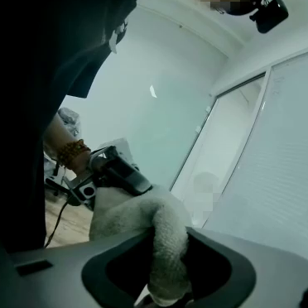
Q: Which object, the cloth @ (x=165, y=245) or pixel (x=139, y=83), has more distance to the camera?
(a) pixel (x=139, y=83) (b) the cloth @ (x=165, y=245)
A: (a) pixel (x=139, y=83)
Q: Compare the depth of pixel (x=166, y=152) and pixel (x=267, y=170). Which is farther?
(a) pixel (x=267, y=170) (b) pixel (x=166, y=152)
A: (b) pixel (x=166, y=152)
Q: Hey, which is nearer the camera, pixel (x=126, y=127) or pixel (x=87, y=194)?
(a) pixel (x=126, y=127) (b) pixel (x=87, y=194)
A: (b) pixel (x=87, y=194)
Q: What distance separates pixel (x=218, y=196) from the camera?
(a) 2.36 m (b) 0.75 m (c) 1.33 m (d) 0.42 m
A: (b) 0.75 m
Q: please estimate depth for pixel (x=222, y=76)
(a) 4.14 m (b) 1.04 m (c) 1.65 m (d) 2.62 m
A: (c) 1.65 m
Q: how far is it the cloth @ (x=165, y=245) to pixel (x=139, y=83)
(a) 2.00 m (b) 3.54 m
A: (a) 2.00 m
